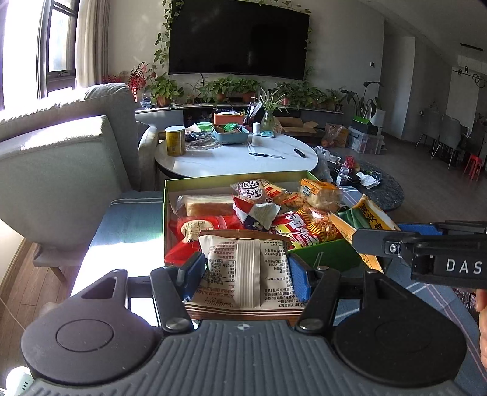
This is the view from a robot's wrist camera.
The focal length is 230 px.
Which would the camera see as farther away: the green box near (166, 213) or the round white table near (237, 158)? the round white table
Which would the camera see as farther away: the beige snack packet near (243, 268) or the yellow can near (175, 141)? the yellow can
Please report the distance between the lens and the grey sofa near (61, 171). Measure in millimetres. 381 mm
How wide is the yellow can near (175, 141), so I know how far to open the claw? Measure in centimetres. 8.1 cm
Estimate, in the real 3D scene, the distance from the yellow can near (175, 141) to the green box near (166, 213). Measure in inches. 26.0 in
